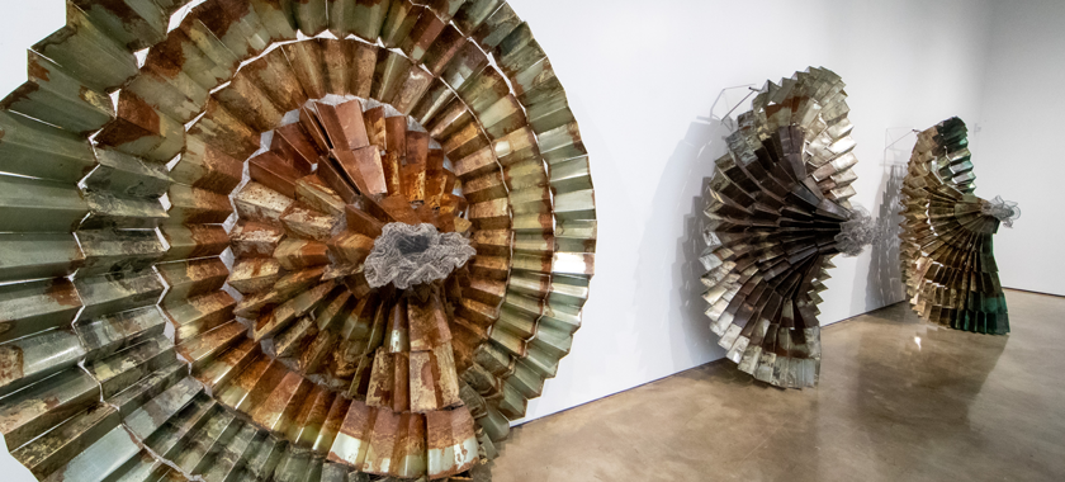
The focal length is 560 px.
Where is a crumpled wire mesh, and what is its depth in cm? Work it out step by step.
Pixel: (415, 255)
Endpoints: (364, 264), (472, 246)
Apparent size = sqrt((472 - 364)^2 + (264 - 246)^2) = 109 px
Real size ≈ 35.8 cm
Depth = focal length * real size / apparent size = 560 * 35.8 / 109 = 183.9 cm
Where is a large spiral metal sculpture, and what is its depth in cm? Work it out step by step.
Pixel: (780, 225)
Endpoints: (760, 379), (810, 67)
Apparent size = sqrt((810 - 760)^2 + (379 - 67)^2) = 316 px
Real size ≈ 190.6 cm
Depth = focal length * real size / apparent size = 560 * 190.6 / 316 = 337.8 cm
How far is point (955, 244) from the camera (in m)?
4.859
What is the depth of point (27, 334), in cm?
151.2
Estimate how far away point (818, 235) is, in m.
3.428
